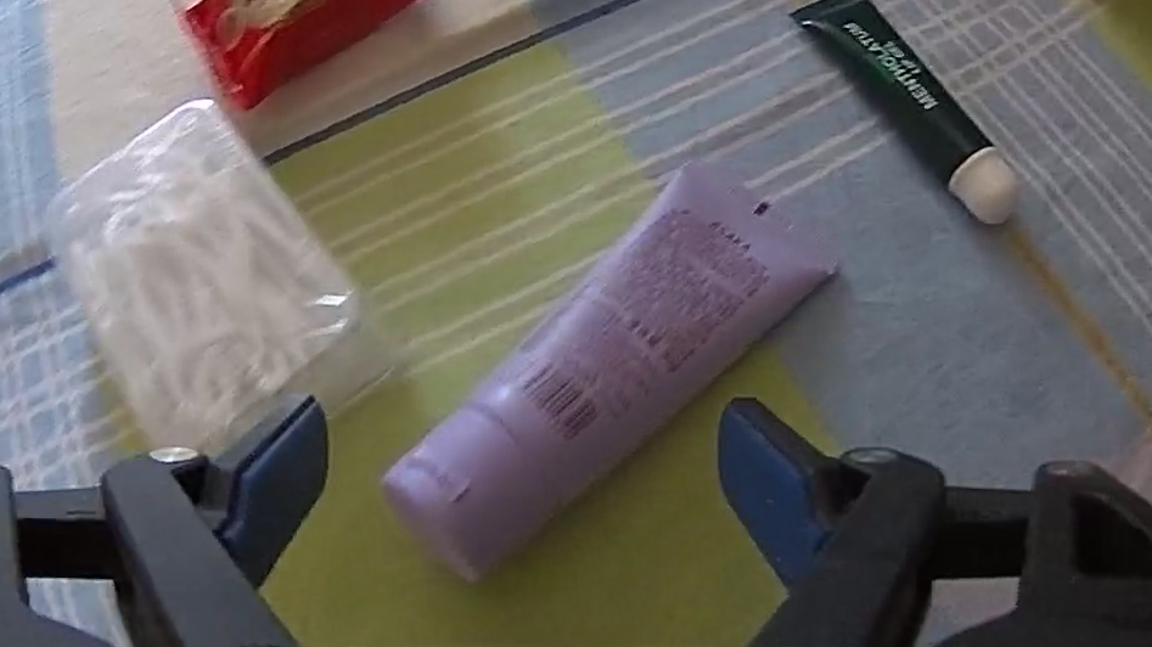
the lilac tube at (x=708, y=271) broader than 6.5 cm
(yes/no) Answer: No.
From the camera, how far is the lilac tube at (x=708, y=271)? Reply in plain English. Answer: The camera is 19.7 cm from the lilac tube at (x=708, y=271).
Which is nearer to the camera, would you say: the dark green tube at (x=843, y=24) or the barcode label? Reply in plain English. Answer: The barcode label is closest.
